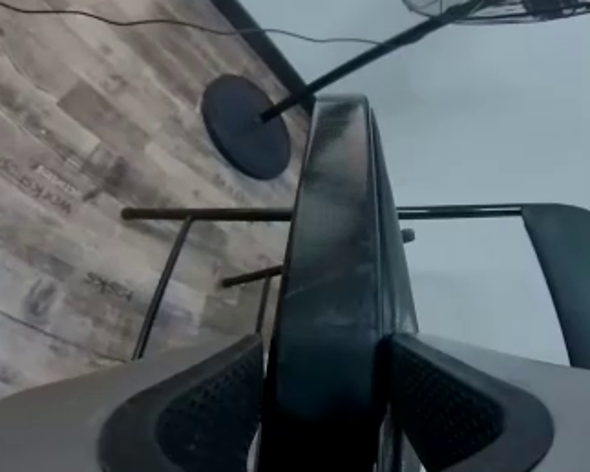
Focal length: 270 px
depth at the point at (x=94, y=364):
17.9 inches
depth at the point at (x=386, y=28):
35.6 inches
depth at the point at (x=249, y=70):
40.6 inches
depth at the point at (x=552, y=48):
27.6 inches
depth at the point at (x=417, y=178):
35.2 inches
depth at the point at (x=284, y=48):
41.7 inches
distance from the point at (x=249, y=70) to the point at (x=417, y=178):
31.8 inches
